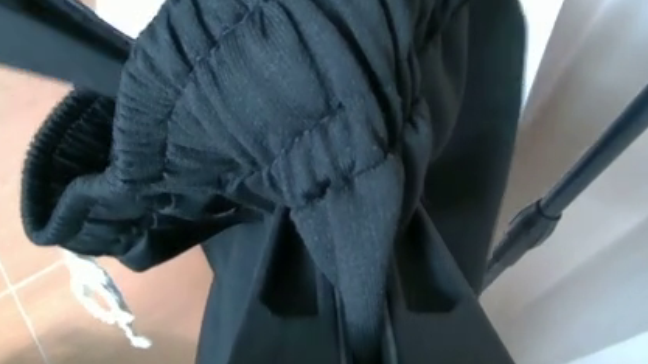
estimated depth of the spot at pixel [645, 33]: 544 mm
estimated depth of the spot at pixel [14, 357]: 1093 mm
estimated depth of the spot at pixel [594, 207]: 742 mm
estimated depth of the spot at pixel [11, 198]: 1286 mm
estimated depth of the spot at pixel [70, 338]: 1136 mm
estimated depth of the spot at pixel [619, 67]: 586 mm
